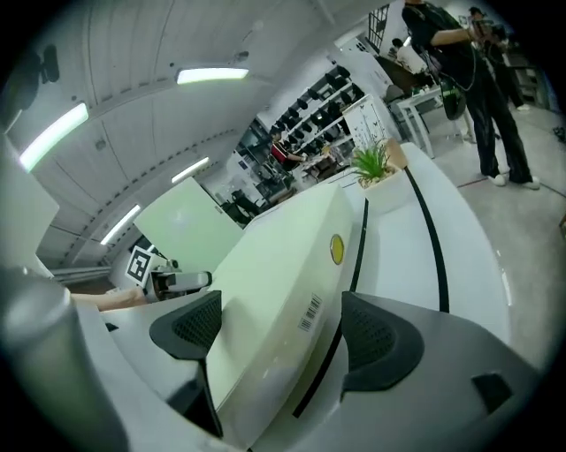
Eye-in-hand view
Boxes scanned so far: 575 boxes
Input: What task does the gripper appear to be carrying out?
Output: Handling a pale box
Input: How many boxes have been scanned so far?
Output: So far, 575 boxes have been scanned.
Input: If I'm looking through this camera, how far away is pixel 192,226? [millimeters] No need to be exact. Number only.
Output: 392
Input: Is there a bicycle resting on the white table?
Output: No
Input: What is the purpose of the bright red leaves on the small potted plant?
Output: The leaves of the small potted plant are green, not red.
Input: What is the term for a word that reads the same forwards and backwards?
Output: Such a word is called a palindrome.
